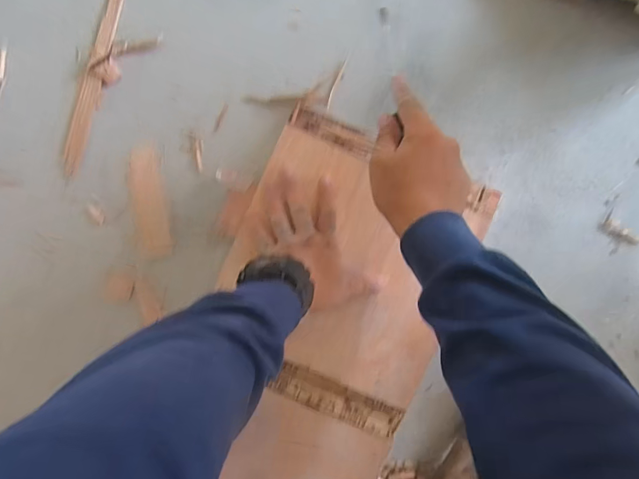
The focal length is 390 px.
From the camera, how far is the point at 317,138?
1.511 feet

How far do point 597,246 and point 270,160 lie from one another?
1.427ft

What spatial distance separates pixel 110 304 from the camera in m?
0.47

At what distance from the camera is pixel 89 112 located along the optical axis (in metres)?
0.46

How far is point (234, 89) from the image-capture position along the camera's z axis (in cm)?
46.7

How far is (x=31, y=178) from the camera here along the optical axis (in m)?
0.46

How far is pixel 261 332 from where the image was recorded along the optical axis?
0.27m

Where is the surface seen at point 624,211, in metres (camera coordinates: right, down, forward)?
(0.399, -0.037, 0.508)

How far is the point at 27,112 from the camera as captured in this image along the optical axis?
451 millimetres

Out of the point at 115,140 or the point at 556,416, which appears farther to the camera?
the point at 115,140

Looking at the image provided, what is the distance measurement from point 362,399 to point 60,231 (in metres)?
0.42

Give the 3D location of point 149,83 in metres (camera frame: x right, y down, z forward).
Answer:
(-0.203, -0.186, 0.463)

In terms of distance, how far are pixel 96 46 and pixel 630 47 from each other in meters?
0.66

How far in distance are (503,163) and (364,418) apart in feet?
1.19

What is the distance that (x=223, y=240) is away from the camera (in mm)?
473

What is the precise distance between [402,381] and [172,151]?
394 mm

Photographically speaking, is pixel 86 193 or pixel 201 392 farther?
pixel 86 193

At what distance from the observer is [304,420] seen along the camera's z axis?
47.4 centimetres

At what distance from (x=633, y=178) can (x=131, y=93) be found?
2.108ft

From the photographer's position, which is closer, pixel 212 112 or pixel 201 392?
pixel 201 392

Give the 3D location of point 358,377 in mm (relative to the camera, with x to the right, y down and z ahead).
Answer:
(48, 169, 475)
